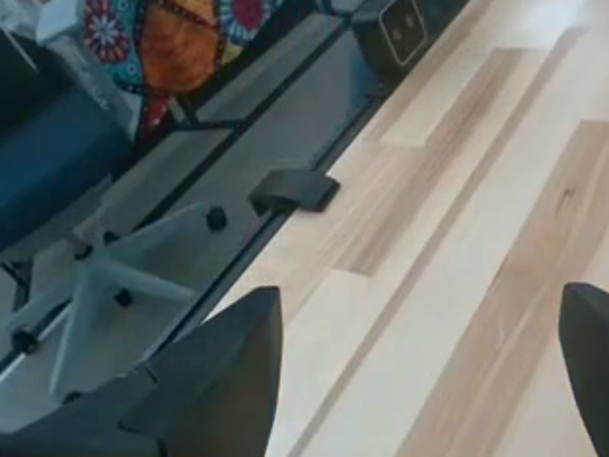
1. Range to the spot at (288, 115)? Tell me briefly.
From the lens, the spot at (288, 115) is about 240.0 cm away.
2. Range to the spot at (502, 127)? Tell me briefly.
From the lens, the spot at (502, 127) is about 37.1 cm away.
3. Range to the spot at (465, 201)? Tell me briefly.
From the lens, the spot at (465, 201) is about 33.9 cm away.
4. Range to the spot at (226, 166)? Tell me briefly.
From the lens, the spot at (226, 166) is about 229.2 cm away.
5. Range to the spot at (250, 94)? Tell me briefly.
From the lens, the spot at (250, 94) is about 264.9 cm away.
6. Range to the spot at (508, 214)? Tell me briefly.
From the lens, the spot at (508, 214) is about 31.9 cm away.
